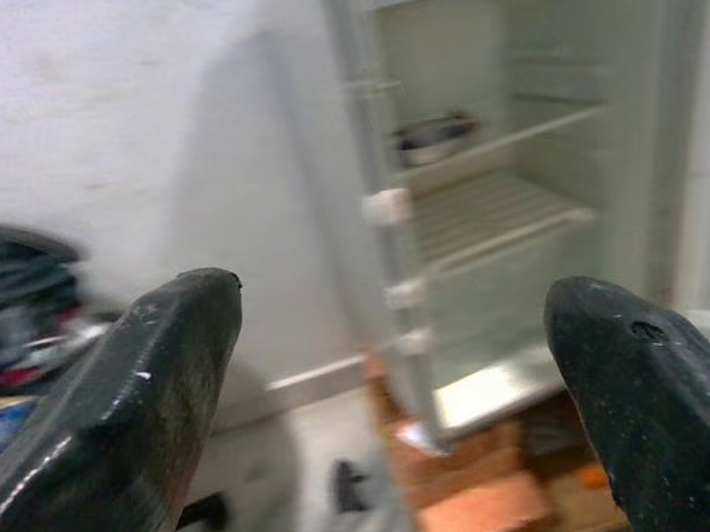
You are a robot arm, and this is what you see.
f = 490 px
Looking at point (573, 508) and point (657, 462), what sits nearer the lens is point (657, 462).
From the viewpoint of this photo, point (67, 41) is 82.6 cm away.
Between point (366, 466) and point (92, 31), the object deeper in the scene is point (366, 466).
